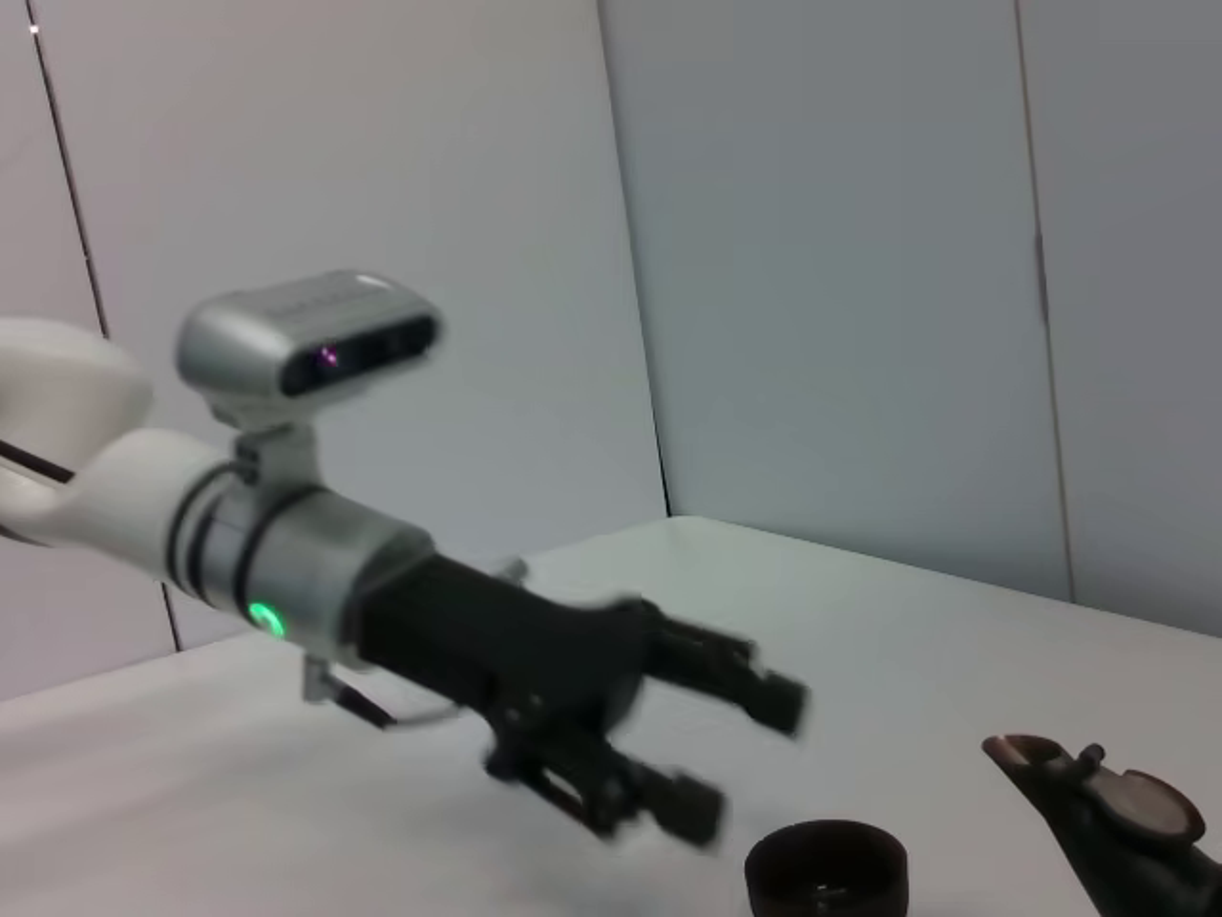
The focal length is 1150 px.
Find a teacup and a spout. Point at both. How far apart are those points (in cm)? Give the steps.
Teacup: pixel (825, 870), depth ≈ 38.0 cm
Spout: pixel (1108, 814), depth ≈ 25.9 cm
Gap across the image ≈ 6.9 cm
Depth gap = 38.0 - 25.9 = 12.1 cm
Straight-line distance = sqrt(gap across the image^2 + depth gap^2) = sqrt(6.9^2 + 12.1^2) = 13.9 cm
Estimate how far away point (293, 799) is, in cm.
53.6
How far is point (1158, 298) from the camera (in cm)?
57.4
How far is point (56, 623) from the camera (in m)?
0.76
